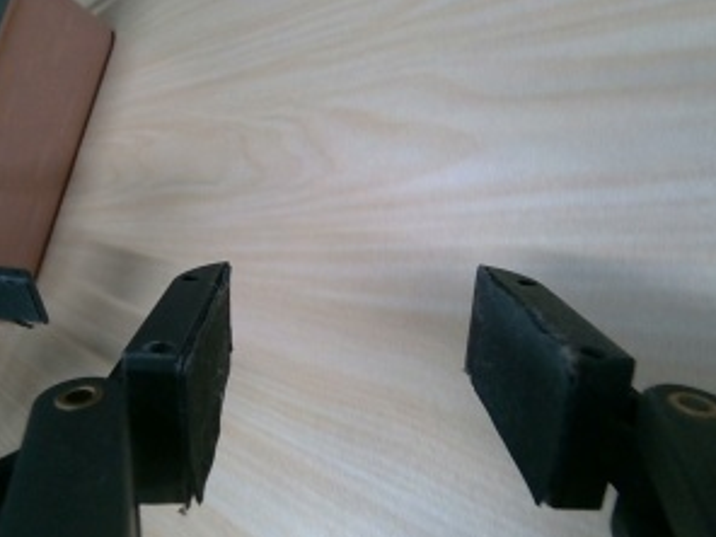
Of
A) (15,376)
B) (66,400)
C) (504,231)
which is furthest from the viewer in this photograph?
(15,376)

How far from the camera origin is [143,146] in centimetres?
30.3

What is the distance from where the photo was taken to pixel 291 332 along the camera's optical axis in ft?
0.595

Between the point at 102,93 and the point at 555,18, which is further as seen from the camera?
the point at 102,93

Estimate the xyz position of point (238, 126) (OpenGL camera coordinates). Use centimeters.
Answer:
(-5.6, 6.6, -24.2)

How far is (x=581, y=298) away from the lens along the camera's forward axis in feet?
0.414

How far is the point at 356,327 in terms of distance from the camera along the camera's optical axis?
0.164 metres

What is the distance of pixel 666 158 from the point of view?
12.4 centimetres

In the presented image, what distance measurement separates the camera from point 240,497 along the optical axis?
6.85 inches

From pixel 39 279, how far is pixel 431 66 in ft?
1.041

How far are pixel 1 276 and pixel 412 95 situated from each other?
0.594 ft

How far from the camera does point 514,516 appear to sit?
12.2 cm

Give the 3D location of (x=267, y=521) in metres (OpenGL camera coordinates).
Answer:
(-0.029, -0.080, -0.164)

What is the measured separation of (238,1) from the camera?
27.7 centimetres

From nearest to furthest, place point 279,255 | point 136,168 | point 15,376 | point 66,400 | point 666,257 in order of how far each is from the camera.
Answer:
point 66,400 < point 666,257 < point 279,255 < point 136,168 < point 15,376

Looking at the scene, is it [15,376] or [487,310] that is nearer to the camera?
[487,310]

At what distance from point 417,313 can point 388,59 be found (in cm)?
9.5

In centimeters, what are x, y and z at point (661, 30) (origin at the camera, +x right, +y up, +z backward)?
(7.1, 5.7, -13.2)

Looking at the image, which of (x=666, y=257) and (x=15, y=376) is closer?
(x=666, y=257)

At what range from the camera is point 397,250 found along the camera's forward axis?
163 mm

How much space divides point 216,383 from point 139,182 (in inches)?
9.59

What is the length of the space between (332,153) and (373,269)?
5.3cm

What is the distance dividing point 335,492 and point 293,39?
18.6 centimetres
